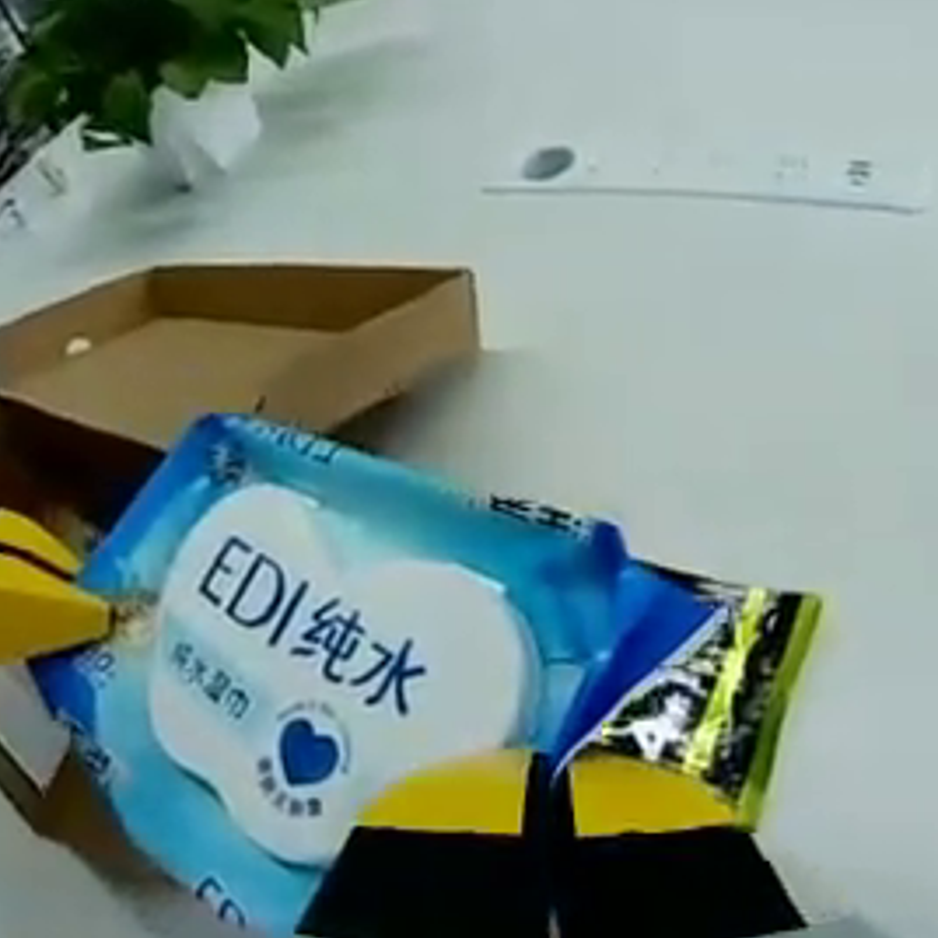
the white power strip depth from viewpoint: 19 inches
